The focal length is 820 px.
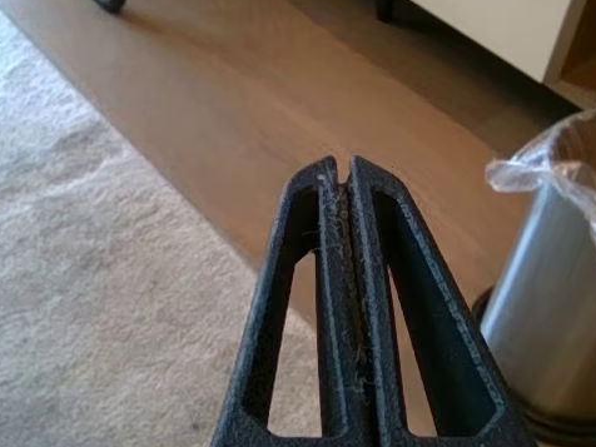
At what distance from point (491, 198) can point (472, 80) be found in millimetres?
274

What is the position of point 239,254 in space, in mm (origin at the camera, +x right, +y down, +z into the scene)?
(-78, 42, 1069)

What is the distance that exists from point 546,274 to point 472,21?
21.11 inches

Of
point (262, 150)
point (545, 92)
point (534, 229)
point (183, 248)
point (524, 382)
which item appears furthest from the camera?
point (545, 92)

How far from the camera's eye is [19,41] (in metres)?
1.352

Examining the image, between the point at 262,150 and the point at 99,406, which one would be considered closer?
the point at 99,406

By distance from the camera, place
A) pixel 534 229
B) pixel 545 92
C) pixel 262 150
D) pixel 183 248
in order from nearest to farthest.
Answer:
pixel 534 229 → pixel 183 248 → pixel 262 150 → pixel 545 92

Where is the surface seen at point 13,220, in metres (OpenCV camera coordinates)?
(-0.380, -0.002, 1.076)

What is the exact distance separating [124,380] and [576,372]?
49.1cm

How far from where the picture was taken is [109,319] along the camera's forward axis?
977 mm

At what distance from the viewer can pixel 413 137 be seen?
1257mm

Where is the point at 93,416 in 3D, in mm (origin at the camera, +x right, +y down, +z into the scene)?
(-226, 212, 888)

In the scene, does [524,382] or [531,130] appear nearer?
[524,382]

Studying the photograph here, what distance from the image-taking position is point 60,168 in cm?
115.1

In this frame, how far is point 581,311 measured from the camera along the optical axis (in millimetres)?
805

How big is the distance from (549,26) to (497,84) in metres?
0.246

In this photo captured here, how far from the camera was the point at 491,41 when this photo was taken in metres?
1.212

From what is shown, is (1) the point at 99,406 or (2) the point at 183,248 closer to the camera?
(1) the point at 99,406

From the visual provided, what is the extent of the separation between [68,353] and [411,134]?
614 mm

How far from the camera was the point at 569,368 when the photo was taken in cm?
86.0

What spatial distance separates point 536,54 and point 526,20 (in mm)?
50

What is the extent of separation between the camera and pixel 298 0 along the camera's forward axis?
1.495 meters

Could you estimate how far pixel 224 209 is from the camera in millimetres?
1127
